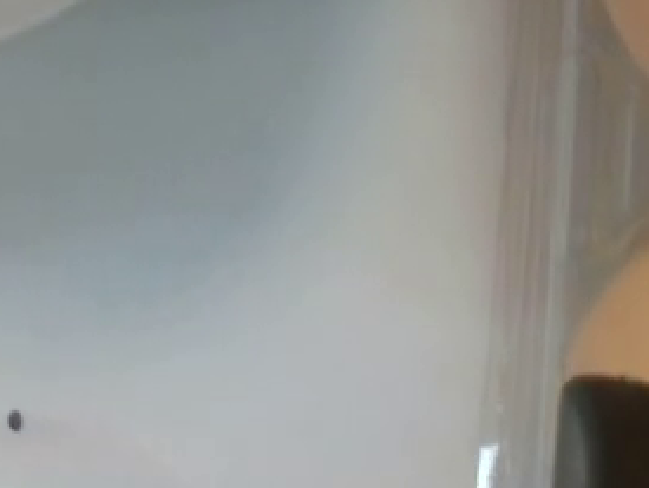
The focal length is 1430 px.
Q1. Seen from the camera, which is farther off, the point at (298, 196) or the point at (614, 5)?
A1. the point at (298, 196)

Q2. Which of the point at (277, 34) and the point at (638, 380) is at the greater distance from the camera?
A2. the point at (277, 34)

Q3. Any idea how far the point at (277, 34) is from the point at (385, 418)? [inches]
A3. 2.1 inches

